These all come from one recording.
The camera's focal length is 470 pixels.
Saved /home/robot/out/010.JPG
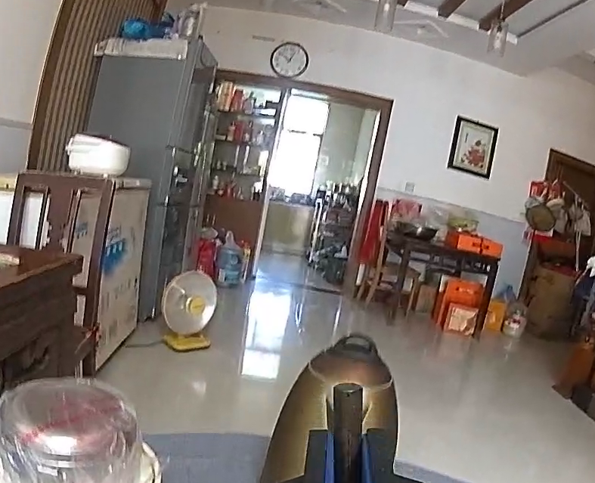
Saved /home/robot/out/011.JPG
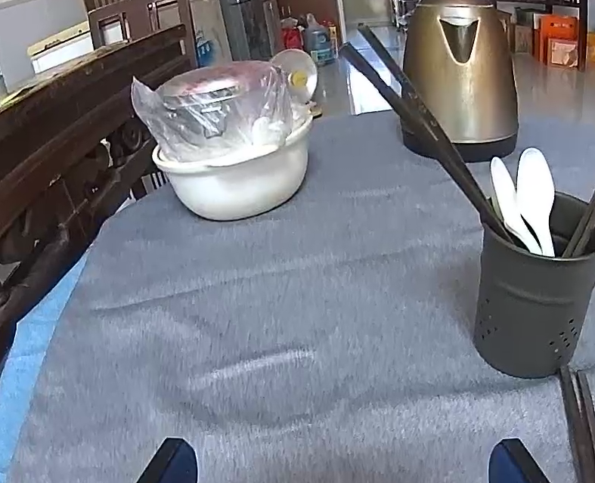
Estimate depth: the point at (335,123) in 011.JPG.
It's roughly 0.72 m from the lens.
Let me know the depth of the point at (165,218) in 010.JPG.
The point at (165,218) in 010.JPG sits about 2.81 m away.
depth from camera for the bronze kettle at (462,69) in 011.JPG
About 0.49 m from the camera.
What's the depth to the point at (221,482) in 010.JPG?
Roughly 0.53 m.
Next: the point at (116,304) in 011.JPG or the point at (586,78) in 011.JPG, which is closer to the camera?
Pretty sure it's the point at (116,304) in 011.JPG.
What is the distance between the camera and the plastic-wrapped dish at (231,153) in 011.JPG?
0.45 m, roughly.
